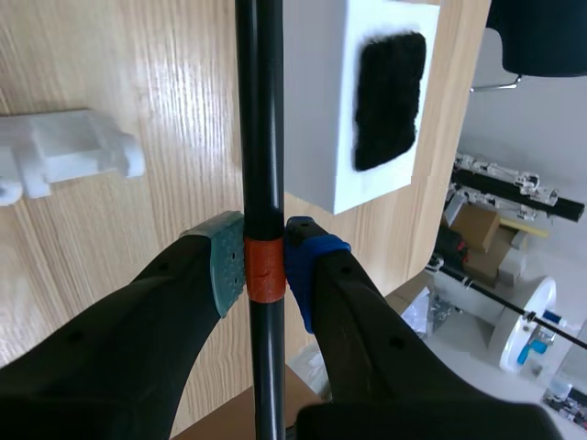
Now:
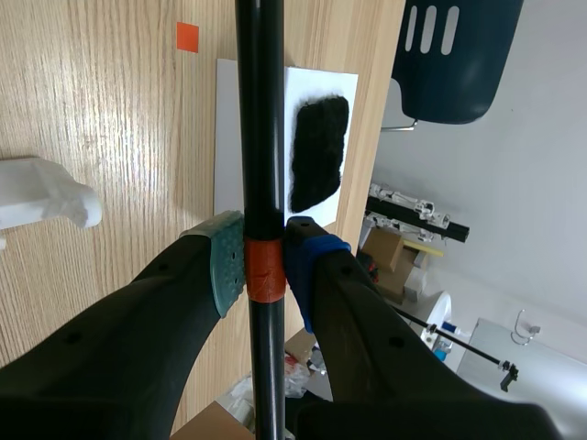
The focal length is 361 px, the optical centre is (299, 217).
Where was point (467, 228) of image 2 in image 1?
[581, 205]
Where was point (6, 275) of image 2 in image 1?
[72, 226]
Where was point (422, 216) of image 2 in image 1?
[523, 191]
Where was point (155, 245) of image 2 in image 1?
[214, 203]
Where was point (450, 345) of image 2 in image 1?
[553, 336]
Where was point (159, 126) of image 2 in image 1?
[212, 78]
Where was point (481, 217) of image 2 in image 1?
out of view
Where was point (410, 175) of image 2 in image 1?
[511, 144]
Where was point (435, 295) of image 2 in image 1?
[536, 280]
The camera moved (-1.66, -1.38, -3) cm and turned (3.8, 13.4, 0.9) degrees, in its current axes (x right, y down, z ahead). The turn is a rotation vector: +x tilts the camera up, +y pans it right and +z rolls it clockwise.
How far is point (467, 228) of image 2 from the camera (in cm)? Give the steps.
In image 1: (581, 205)
Lens distortion: small
With the camera's turn undone = (581, 205) rotated by (-3.8, -13.4, -0.9) degrees = (464, 226)
Disparity in x = 464 − 467 = -3 px, too small to triangulate
Depth ≈ 172.7 cm
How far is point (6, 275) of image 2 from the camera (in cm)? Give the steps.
In image 1: (72, 226)
Lens distortion: small
With the camera's turn undone = (72, 226) rotated by (-3.8, -13.4, -0.9) degrees = (-70, 260)
Disparity in x = -70 − 6 = -76 px
Pixels from centre = -70 − 299 = -369 px
Depth = (focal length × move right − pixels from centre × move ahead) ÷ disparity = (361 × (-1.66) − (-369) × (-3)) ÷ (-76) = (-599.26 − 1107) ÷ (-76) = -1706.26 ÷ (-76) = 22.5 cm
